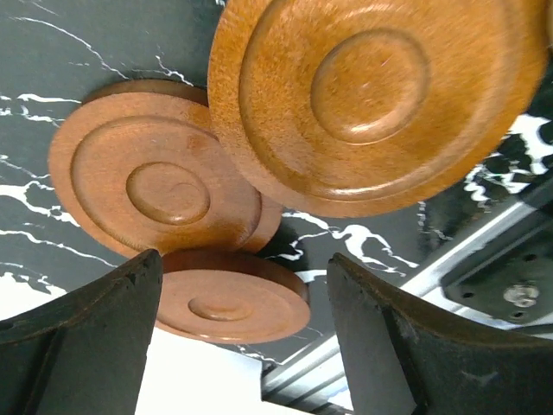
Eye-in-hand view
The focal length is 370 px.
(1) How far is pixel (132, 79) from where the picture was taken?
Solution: 144 mm
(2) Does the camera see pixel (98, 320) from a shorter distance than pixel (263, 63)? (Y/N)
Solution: Y
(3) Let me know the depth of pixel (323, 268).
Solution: 223 mm
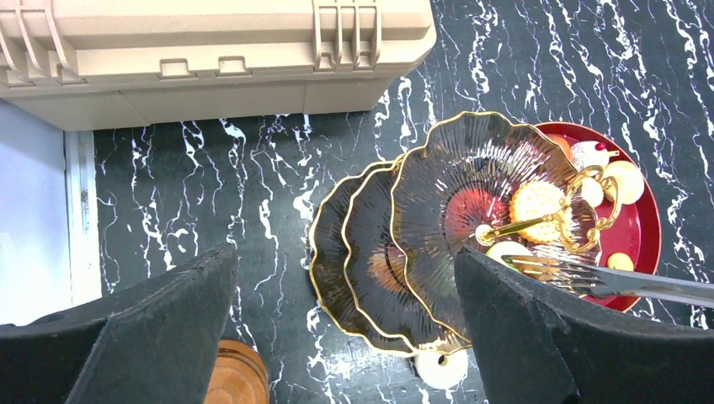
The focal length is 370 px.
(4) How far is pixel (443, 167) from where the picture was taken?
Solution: 264 mm
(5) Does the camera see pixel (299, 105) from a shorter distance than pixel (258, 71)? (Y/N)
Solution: N
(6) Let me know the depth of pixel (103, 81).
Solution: 313 mm
